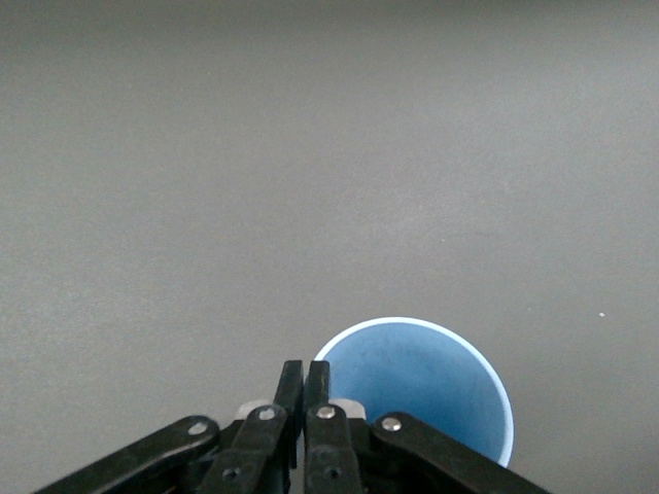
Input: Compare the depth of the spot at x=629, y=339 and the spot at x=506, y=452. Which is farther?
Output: The spot at x=629, y=339.
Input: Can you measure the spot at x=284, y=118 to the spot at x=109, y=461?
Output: 10 inches.
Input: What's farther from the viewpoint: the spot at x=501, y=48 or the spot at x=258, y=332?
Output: The spot at x=501, y=48.
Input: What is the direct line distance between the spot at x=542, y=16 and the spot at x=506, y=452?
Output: 17 inches.
